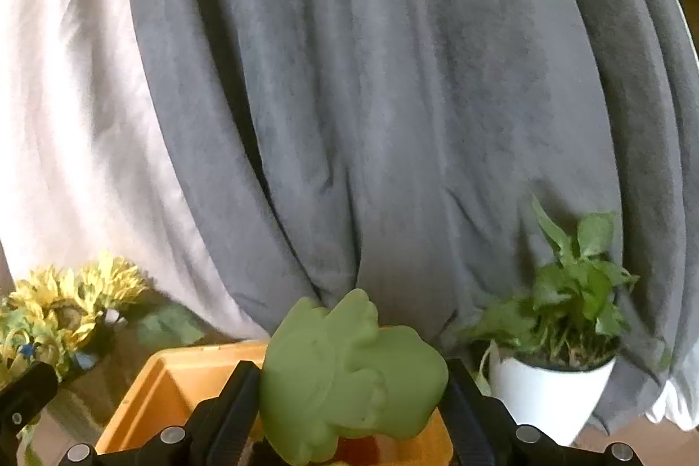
(1) If a grasp were aimed at the exact centre of this view, on which side of the white potted plant would the gripper close, right or left?
Solution: left
(2) If this scene were split into depth-ordered layers for compositing, would the layer for the soft green toy sit below the layer for the white potted plant?
Solution: no
(3) If my eyes are on the soft green toy and I'm where the camera is, should I glance right or left to spot the white potted plant?
Solution: right
(4) Consider two claims. First: the white potted plant is farther from the lens than the soft green toy. Second: the soft green toy is farther from the lens than the white potted plant. Which one is correct, the second claim or the first claim?
Solution: the first claim
